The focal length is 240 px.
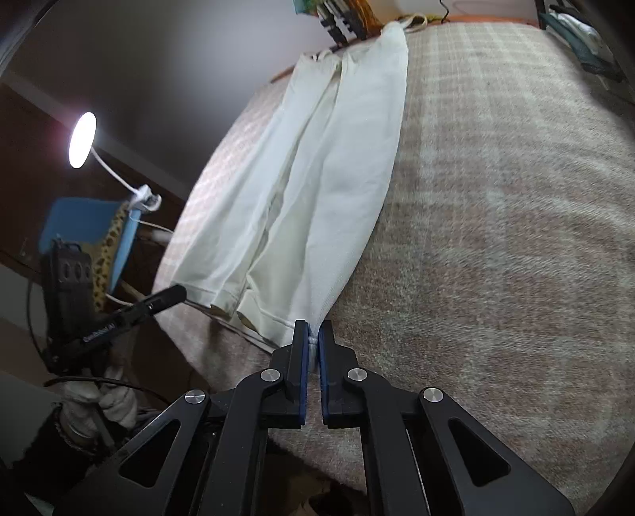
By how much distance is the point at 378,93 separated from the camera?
187mm

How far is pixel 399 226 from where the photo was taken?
0.13 meters

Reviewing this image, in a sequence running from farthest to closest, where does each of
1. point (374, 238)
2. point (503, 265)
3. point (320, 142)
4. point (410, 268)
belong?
point (320, 142)
point (374, 238)
point (410, 268)
point (503, 265)

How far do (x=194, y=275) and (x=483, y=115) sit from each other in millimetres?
276

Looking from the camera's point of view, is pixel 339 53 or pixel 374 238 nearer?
pixel 374 238

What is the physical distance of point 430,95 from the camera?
0.489 ft

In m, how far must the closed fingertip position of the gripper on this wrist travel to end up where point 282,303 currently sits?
0.03

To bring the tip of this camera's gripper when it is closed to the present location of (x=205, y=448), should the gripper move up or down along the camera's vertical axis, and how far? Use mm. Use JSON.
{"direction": "down", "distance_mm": 19}

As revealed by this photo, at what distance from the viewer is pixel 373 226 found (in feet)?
0.46

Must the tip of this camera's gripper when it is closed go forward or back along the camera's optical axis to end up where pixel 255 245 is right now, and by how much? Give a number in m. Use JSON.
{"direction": "forward", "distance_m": 0.061}

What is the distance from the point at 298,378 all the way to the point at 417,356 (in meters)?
0.06

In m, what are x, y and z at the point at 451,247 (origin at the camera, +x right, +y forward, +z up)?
(0.068, 0.105, 0.007)

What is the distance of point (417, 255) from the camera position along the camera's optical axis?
11.5 cm

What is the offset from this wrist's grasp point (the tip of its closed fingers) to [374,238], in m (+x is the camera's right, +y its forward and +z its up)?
(0.035, 0.006, 0.050)

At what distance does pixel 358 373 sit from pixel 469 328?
54 millimetres

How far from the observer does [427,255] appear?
0.366 ft

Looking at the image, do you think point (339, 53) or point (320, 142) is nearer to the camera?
point (320, 142)

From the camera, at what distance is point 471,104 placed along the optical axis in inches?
4.84

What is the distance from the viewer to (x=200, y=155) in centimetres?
105.2

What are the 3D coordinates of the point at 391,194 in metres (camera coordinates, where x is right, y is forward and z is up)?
(0.049, 0.139, 0.041)

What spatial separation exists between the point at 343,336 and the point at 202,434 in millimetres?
88

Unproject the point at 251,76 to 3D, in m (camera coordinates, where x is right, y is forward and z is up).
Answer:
(-0.168, 0.527, 0.525)

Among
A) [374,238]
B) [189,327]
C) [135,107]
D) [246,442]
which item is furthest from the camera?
[135,107]

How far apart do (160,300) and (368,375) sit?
0.655 feet

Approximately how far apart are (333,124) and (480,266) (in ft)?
0.60

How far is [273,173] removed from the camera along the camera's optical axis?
229 millimetres
